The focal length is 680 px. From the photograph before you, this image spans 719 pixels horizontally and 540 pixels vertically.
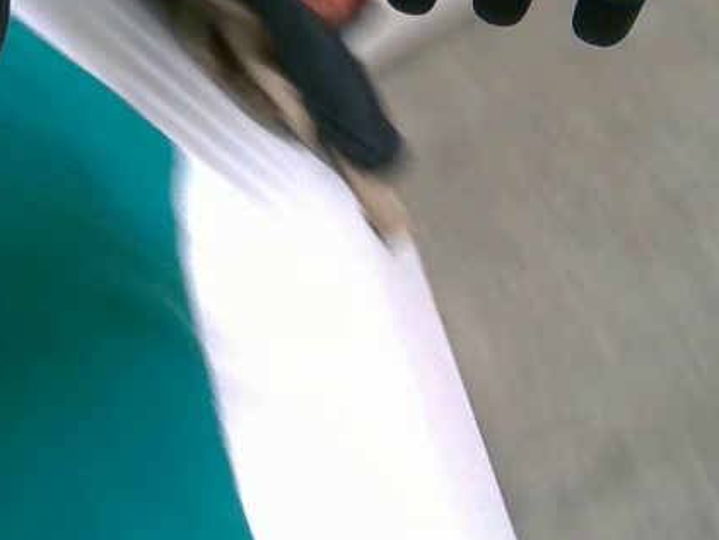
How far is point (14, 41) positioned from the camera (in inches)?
10.42

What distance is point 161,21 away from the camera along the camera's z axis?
40.9 cm

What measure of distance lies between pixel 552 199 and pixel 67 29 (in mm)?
561

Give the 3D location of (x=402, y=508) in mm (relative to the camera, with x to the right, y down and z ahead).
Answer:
(25, 144, 414)

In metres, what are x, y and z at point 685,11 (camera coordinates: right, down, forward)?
(0.353, -0.282, 0.757)

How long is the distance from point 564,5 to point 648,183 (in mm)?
268

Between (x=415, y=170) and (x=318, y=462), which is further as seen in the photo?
(x=415, y=170)

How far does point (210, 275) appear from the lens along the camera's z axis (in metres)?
0.326

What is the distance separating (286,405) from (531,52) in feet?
2.107

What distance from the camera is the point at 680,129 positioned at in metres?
0.712

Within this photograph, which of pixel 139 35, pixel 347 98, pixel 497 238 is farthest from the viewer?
pixel 497 238

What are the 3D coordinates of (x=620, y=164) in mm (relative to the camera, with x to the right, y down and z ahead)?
(271, -110, 728)

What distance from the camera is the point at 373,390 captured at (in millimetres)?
460

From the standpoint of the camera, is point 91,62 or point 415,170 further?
point 415,170

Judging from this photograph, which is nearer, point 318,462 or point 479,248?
point 318,462

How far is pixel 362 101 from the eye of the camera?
23.17 inches

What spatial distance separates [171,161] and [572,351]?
0.476 metres

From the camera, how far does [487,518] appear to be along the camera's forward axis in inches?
22.76

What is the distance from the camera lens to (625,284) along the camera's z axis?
68.2cm

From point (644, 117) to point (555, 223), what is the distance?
5.68 inches

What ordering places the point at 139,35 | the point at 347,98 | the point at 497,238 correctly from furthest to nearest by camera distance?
the point at 497,238 > the point at 347,98 > the point at 139,35

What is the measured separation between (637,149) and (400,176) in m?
0.271

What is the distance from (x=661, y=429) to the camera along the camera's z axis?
0.622 metres
